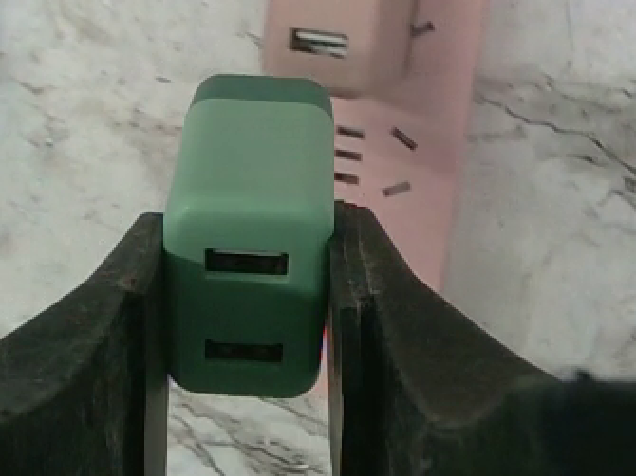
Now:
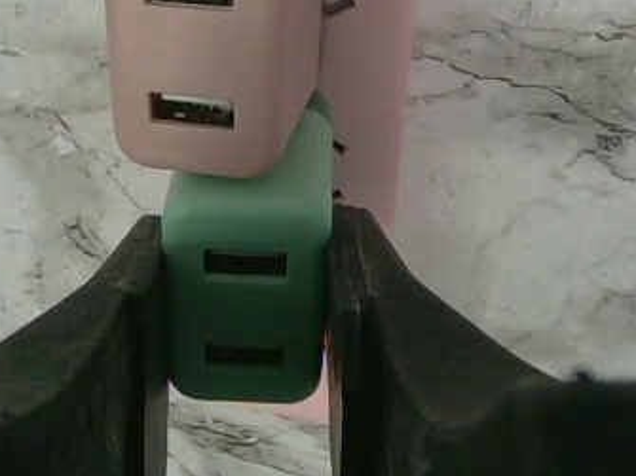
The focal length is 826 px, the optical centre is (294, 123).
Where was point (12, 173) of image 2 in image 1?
[143, 182]
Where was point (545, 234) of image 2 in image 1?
[580, 268]
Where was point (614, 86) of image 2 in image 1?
out of view
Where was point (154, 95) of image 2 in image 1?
[295, 31]
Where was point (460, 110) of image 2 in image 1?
[512, 149]
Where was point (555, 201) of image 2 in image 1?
[589, 237]
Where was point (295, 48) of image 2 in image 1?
[389, 13]
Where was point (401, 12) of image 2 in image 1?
[468, 36]
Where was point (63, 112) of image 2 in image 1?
hidden
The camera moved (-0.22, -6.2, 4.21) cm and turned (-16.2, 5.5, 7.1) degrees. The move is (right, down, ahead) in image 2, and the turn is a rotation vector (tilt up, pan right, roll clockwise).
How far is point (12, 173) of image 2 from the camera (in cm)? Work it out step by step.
Match in image 1: (143, 182)
Lens distortion: small
Corrected for the turn = (143, 182) rotated by (16.2, -5.5, -7.1) degrees = (50, -31)
Parallax in y = -31 − 173 = -204 px
Pixels from centre = -31 − 123 = -154 px
Depth = (focal length × move down − pixels from centre × move ahead) / parallax = (826 × (-6.2) − (-154) × 4.21) / (-204) = (-5121.2 − (-648.34)) / (-204) = -4472.86 / (-204) = 21.9 cm
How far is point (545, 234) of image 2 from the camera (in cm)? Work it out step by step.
Match in image 1: (580, 268)
Lens distortion: small
Corrected for the turn = (580, 268) rotated by (16.2, -5.5, -7.1) degrees = (494, 2)
Parallax in y = 2 − 234 = -232 px
Pixels from centre = 2 − 123 = -121 px
Depth = (focal length × move down − pixels from centre × move ahead) / parallax = (826 × (-6.2) − (-121) × 4.21) / (-232) = (-5121.2 − (-509.41)) / (-232) = -4611.79 / (-232) = 19.9 cm
